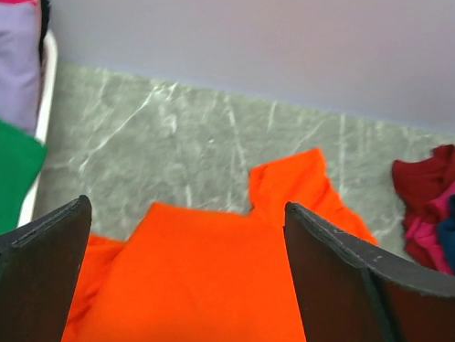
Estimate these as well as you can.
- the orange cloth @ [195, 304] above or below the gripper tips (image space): below
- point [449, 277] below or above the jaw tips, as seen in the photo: below
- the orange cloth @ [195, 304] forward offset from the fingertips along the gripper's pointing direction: 0.07 metres
